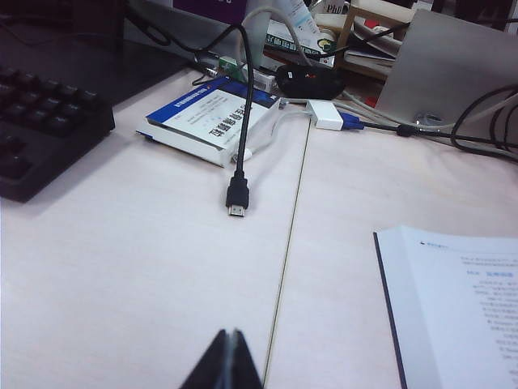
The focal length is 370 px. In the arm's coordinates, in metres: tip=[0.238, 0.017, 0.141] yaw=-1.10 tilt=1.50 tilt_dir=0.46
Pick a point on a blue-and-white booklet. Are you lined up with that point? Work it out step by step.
Blue-and-white booklet: pixel (212, 121)
Going straight down, the gripper lands: below the image
Gap right in the image ≈ -0.038 m
Gap up in the image ≈ 0.333 m
Image right, in the arm's axes = (cos(yaw), sin(yaw)) = (cos(-1.10), sin(-1.10)) = (0.454, -0.891)
Image up, in the arm's axes = (-sin(yaw), cos(yaw)) = (0.891, 0.454)
Move = gap right * image right + gap up * image up = -0.038 * (0.454, -0.891) + 0.333 * (0.891, 0.454) = (0.279, 0.185) m
Goal = tip + move = (0.238, 0.017) + (0.279, 0.185) = (0.517, 0.202) m
Length of the move = sqrt(0.279^2 + 0.185^2) = 0.335 m
Lined up (within 0.02 m)? 0.335 >= 0.02, so no
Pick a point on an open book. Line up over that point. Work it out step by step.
Open book: pixel (461, 317)
Going straight down, the gripper lands: below the image
Gap right in the image ≈ 0.182 m
Gap up in the image ≈ 0.127 m
Image right, in the arm's axes = (cos(yaw), sin(yaw)) = (cos(-1.10), sin(-1.10)) = (0.454, -0.891)
Image up, in the arm's axes = (-sin(yaw), cos(yaw)) = (0.891, 0.454)
Move = gap right * image right + gap up * image up = 0.182 * (0.454, -0.891) + 0.127 * (0.891, 0.454) = (0.196, -0.105) m
Goal = tip + move = (0.238, 0.017) + (0.196, -0.105) = (0.434, -0.088) m
Length of the move = sqrt(0.196^2 + (-0.105)^2) = 0.222 m
Lined up to begin with (within 0.02 m)? 0.222 >= 0.02, so no
